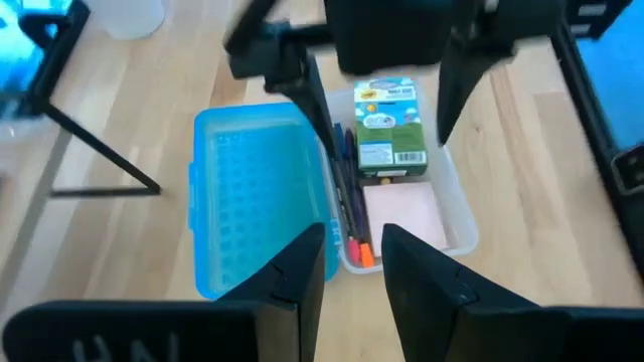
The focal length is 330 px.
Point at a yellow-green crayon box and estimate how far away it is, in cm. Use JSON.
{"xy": [388, 131], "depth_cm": 35.6}
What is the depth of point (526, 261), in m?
0.329
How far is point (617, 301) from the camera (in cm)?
30.9
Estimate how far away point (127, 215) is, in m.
0.380
